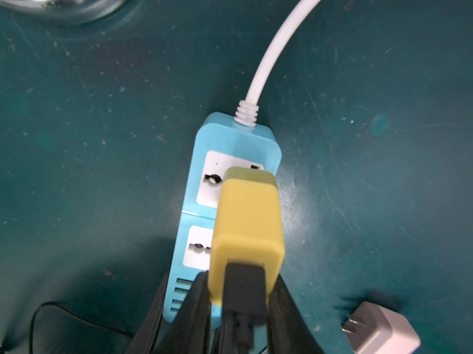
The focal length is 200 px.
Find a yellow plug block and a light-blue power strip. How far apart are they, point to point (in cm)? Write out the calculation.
Yellow plug block: pixel (248, 228), depth ≈ 7.6 cm
Light-blue power strip: pixel (242, 143), depth ≈ 11.8 cm
Difference in the image plane ≈ 3.5 cm
Depth difference = 11.8 - 7.6 = 4.2 cm
Total distance = √(difference in the image plane² + depth difference²) = √(3.5² + 4.2²) = 5.5 cm
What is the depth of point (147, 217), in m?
0.170
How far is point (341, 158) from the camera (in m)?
0.149
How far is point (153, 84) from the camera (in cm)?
13.5
